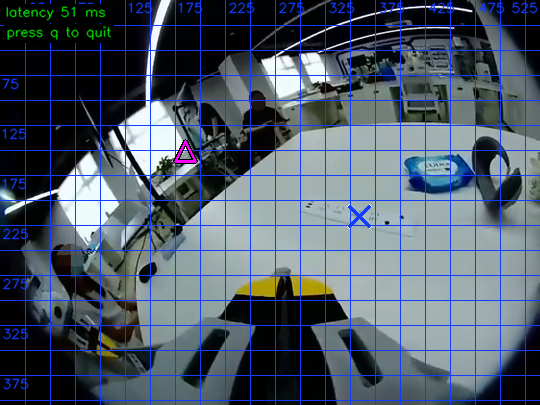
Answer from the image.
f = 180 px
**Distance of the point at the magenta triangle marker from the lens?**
393.3 cm.

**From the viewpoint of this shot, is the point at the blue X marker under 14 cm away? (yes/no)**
No.

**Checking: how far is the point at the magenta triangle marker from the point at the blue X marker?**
454.6 cm.

